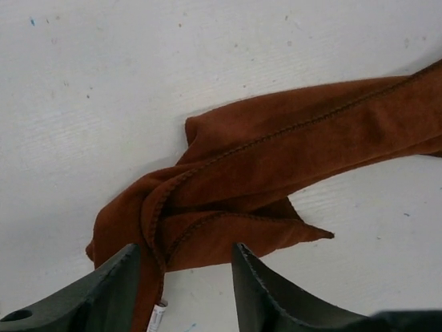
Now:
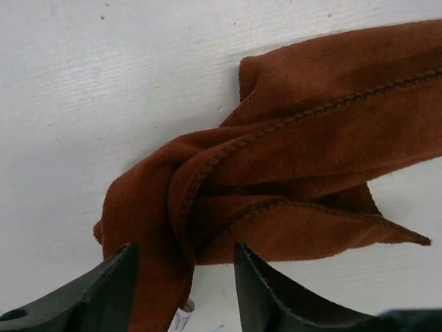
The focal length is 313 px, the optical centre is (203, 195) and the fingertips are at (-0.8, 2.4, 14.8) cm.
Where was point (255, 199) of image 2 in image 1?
[204, 214]
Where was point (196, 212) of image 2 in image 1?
[162, 226]
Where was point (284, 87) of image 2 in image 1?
[216, 135]
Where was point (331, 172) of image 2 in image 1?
[257, 191]
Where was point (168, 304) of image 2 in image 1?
[146, 306]
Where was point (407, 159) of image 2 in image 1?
[307, 178]
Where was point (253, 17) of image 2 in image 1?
[193, 90]
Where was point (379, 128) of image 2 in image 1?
[284, 158]
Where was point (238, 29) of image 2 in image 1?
[183, 98]
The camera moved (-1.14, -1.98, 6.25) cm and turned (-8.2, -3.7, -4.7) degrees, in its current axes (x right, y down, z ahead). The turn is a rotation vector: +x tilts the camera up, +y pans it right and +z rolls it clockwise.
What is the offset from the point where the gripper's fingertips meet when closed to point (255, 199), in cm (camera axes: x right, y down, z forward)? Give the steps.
In image 1: (204, 214)
Lens distortion: small
Corrected for the turn = (204, 214) rotated by (8.2, 3.7, 4.7) degrees = (225, 170)
Parallax in x = 225 - 255 = -30 px
Pixels from centre = 225 - 203 = 22 px
Depth = (focal length · move right - pixels from centre · move ahead) / parallax = (313 · (-1.14) - 22 · 6.25) / (-30) = (-356.82 - 137.5) / (-30) = -494.32 / (-30) = 16.5 cm
Right of the camera = (x - centre x) · depth / focal length = (255 - 203) · 16.5 / 313 = 2.7 cm
Down from the camera = (y - centre y) · depth / focal length = (199 - 195) · 16.5 / 313 = 0.2 cm
Offset = (right, down, depth) - fingertips = (2.7, 0.2, 16.5) - (-0.8, 2.4, 14.8) = (3.5, -2.2, 1.7) cm
Is that point where the fingertips would close? no
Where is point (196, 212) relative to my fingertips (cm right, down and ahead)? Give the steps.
In image 1: (162, 226)
Lens distortion: small
Corrected for the turn = (162, 226) rotated by (8.2, 3.7, 4.7) degrees = (182, 178)
Parallax in y = 178 - 212 = -34 px
Pixels from centre = 178 - 195 = -17 px
Depth = (focal length · move down - pixels from centre · move ahead) / parallax = (313 · (-1.98) - (-17) · 6.25) / (-34) = (-619.74 - (-106.25)) / (-34) = -513.49 / (-34) = 15.1 cm
Right of the camera = (x - centre x) · depth / focal length = (196 - 203) · 15.1 / 313 = -0.3 cm
Down from the camera = (y - centre y) · depth / focal length = (212 - 195) · 15.1 / 313 = 0.8 cm
Offset = (right, down, depth) - fingertips = (-0.3, 0.8, 15.1) - (-0.8, 2.4, 14.8) = (0.5, -1.6, 0.3) cm
Is that point where the fingertips would close? maybe
